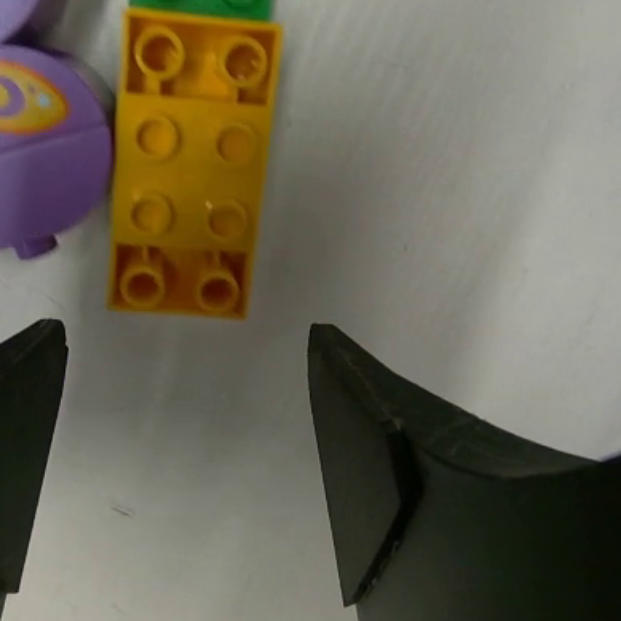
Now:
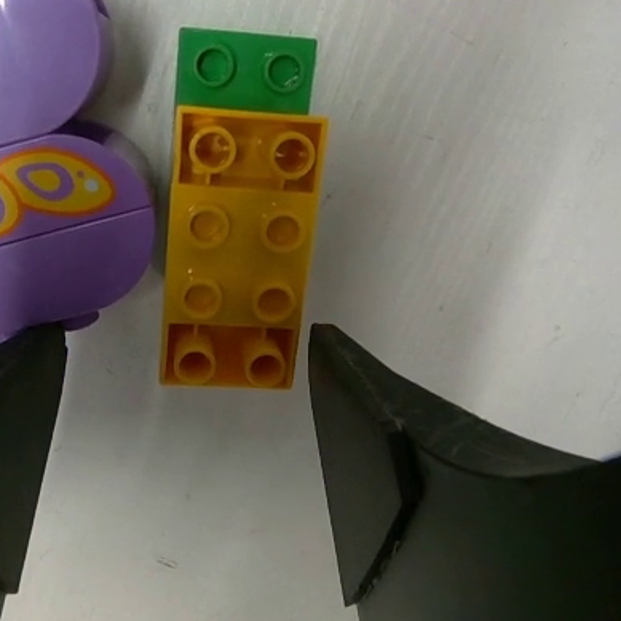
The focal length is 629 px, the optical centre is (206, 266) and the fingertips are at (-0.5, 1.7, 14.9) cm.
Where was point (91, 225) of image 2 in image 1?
[44, 145]
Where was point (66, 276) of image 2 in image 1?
[17, 199]
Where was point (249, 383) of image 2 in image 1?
[201, 309]
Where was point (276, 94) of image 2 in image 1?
[232, 7]
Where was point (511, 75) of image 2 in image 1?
[480, 1]
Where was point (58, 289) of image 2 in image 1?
[9, 213]
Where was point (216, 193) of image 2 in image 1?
[165, 103]
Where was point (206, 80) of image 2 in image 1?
out of view
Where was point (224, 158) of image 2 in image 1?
[173, 65]
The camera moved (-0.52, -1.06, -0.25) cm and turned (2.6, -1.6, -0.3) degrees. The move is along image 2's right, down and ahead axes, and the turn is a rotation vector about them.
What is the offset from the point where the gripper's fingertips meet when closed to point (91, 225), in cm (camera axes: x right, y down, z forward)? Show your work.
Same point in image 1: (44, 145)
Lens distortion: small
With the camera's turn undone = (44, 145) rotated by (-2.6, 1.6, 0.3) degrees = (64, 174)
Parallax in y = 174 - 225 = -51 px
Pixels from centre = 174 - 266 = -92 px
Depth = (focal length * move down - pixels from centre * move ahead) / parallax = (629 * (-1.06) - (-92) * (-0.25)) / (-51) = (-666.74 - 23) / (-51) = -689.74 / (-51) = 13.5 cm
Right of the camera = (x - centre x) * depth / focal length = (91 - 206) * 13.5 / 629 = -2.5 cm
Down from the camera = (y - centre y) * depth / focal length = (225 - 266) * 13.5 / 629 = -0.9 cm
From the fingertips = (right, down, depth) - fingertips = (-2.5, -0.9, 13.5) - (-0.5, 1.7, 14.9) = (-2.0, -2.6, -1.4) cm
If I closed now, would that point be between the fingertips? no
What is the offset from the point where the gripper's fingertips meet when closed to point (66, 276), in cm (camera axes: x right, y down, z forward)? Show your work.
Same point in image 1: (17, 199)
Lens distortion: small
With the camera's turn undone = (17, 199) rotated by (-2.6, 1.6, 0.3) degrees = (37, 227)
Parallax in y = 227 - 276 = -49 px
Pixels from centre = 227 - 266 = -39 px
Depth = (focal length * move down - pixels from centre * move ahead) / parallax = (629 * (-1.06) - (-39) * (-0.25)) / (-49) = (-666.74 - 9.75) / (-49) = -676.49 / (-49) = 13.8 cm
Right of the camera = (x - centre x) * depth / focal length = (66 - 206) * 13.8 / 629 = -3.1 cm
Down from the camera = (y - centre y) * depth / focal length = (276 - 266) * 13.8 / 629 = 0.2 cm
From the fingertips = (right, down, depth) - fingertips = (-3.1, 0.2, 13.8) - (-0.5, 1.7, 14.9) = (-2.6, -1.5, -1.1) cm
If I closed now, would that point be between the fingertips? no
